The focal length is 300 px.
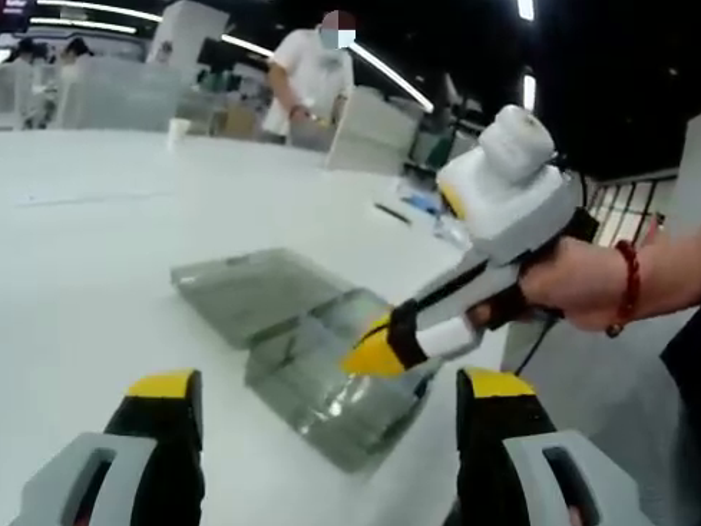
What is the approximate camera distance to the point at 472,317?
0.534 feet

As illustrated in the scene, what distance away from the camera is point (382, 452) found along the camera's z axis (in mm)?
207

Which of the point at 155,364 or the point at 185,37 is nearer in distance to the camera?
the point at 155,364

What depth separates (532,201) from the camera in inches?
5.53

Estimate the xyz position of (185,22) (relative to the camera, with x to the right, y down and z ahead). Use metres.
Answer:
(-2.695, -4.026, 3.344)

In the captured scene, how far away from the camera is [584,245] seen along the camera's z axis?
141 millimetres

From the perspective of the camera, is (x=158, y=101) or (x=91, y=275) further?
(x=158, y=101)

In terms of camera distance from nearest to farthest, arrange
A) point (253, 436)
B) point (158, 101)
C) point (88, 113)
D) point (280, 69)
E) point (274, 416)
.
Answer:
point (253, 436) → point (274, 416) → point (88, 113) → point (158, 101) → point (280, 69)

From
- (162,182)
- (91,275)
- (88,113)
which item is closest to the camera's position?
(91,275)

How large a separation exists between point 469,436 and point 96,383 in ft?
0.756

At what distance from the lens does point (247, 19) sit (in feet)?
12.725

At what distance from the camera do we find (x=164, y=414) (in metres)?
0.069

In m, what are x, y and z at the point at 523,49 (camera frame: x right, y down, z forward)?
(2.267, -2.591, 2.656)

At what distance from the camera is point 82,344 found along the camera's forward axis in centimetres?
16.6

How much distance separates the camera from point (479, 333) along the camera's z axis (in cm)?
16.9

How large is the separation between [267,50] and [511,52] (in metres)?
3.918

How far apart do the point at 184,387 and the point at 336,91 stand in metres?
1.791

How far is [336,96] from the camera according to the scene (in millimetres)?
1580

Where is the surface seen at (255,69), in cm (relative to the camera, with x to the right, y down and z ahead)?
(-157.7, -331.5, 429.2)

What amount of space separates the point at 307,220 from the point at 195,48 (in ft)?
17.592

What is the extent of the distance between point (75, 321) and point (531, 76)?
489.2cm

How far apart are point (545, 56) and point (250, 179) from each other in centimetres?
401.4
